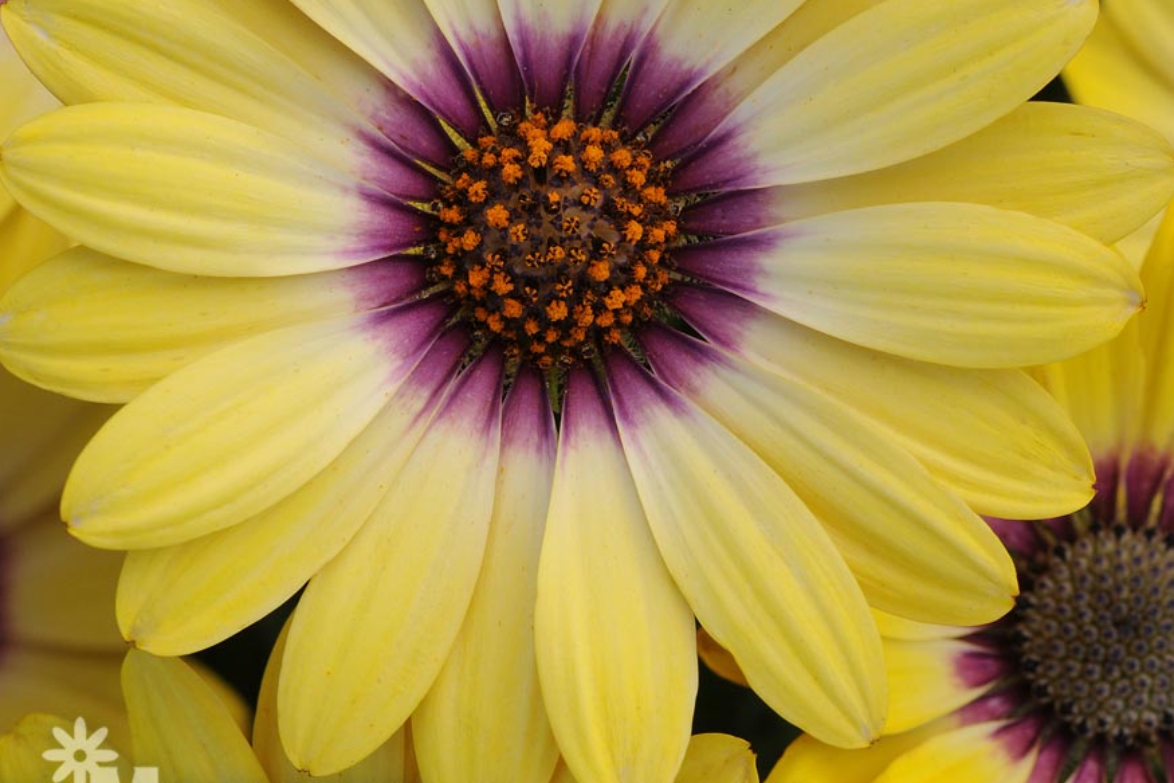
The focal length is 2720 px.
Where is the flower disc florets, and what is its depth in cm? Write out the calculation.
Pixel: (556, 238)
Opposite edges: (548, 370), (561, 117)
Span in pixels = sqrt((561 - 548)^2 + (370 - 117)^2) = 253 px
True span ≈ 1.4 cm
Depth = focal length * true span / span in pixels = 2720 * 1.4 / 253 = 15.1 cm
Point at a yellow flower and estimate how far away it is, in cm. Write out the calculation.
Pixel: (568, 234)
Opposite edges: (69, 484), (1091, 16)
Span in pixels = sqrt((1091 - 69)^2 + (484 - 16)^2) = 1124 px
True span ≈ 5.8 cm
Depth = focal length * true span / span in pixels = 2720 * 5.8 / 1124 = 14.0 cm
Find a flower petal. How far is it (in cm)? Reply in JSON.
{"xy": [495, 654], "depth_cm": 14.0}
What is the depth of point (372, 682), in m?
0.137
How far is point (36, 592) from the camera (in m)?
0.172
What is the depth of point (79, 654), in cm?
17.0
